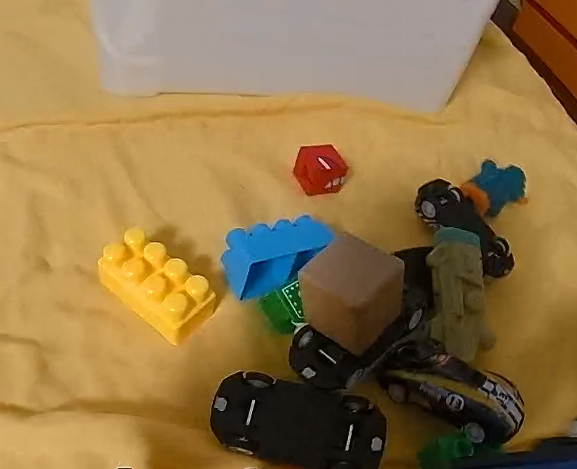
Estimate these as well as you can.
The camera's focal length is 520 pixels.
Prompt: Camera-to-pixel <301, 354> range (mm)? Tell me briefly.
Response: Maybe 198 mm.

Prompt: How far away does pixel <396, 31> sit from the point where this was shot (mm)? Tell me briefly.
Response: I'd say 303 mm.

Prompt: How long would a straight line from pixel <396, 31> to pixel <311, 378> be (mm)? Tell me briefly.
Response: Around 220 mm.

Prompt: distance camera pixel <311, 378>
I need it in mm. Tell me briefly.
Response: Roughly 193 mm.

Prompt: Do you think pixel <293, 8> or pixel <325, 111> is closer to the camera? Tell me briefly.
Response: Pixel <293, 8>, it seems.

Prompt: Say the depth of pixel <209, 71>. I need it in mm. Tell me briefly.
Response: I'd estimate 312 mm.

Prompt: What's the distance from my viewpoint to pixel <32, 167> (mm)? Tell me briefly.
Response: The camera is 258 mm from pixel <32, 167>.

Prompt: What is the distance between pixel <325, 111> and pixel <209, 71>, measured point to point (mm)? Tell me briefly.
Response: That's roughly 76 mm.

